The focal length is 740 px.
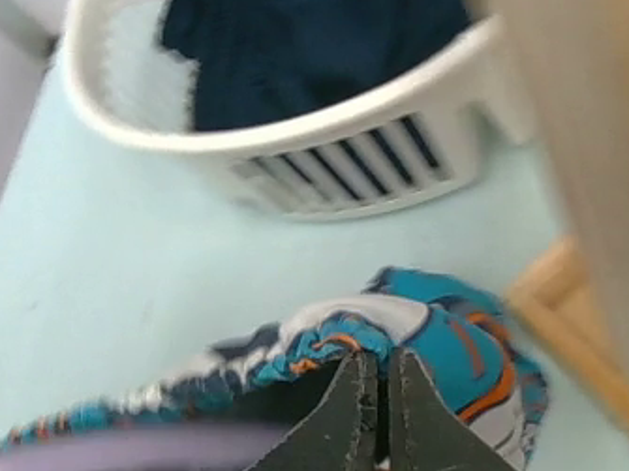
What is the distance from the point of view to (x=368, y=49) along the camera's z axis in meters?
0.572

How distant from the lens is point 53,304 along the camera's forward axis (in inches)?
28.40

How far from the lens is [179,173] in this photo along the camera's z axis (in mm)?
728

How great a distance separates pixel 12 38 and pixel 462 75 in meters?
0.681

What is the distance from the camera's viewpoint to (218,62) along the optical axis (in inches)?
24.61

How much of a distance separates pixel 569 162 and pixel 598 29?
0.076m

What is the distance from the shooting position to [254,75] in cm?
60.7

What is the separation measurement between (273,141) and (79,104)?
0.182m

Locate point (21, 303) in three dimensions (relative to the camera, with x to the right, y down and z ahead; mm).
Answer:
(-284, 67, 743)

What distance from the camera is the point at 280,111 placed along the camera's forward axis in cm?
58.7

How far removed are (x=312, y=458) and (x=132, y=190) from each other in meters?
0.682

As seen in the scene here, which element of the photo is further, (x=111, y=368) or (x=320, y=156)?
(x=111, y=368)

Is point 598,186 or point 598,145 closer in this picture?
point 598,145

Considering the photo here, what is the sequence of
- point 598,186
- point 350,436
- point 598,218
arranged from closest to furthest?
point 350,436, point 598,186, point 598,218

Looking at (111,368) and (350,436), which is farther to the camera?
(111,368)

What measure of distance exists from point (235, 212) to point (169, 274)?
0.264ft

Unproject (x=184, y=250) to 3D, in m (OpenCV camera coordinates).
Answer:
(-0.115, 0.014, 0.677)

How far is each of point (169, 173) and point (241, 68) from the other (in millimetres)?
160

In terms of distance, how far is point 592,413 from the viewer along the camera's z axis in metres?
0.449

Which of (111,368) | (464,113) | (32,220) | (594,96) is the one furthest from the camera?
(32,220)

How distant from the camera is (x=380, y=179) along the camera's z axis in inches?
21.07

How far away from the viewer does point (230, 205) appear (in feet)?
2.223

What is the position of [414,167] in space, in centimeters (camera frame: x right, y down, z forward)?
(7.1, -4.8, 52.3)
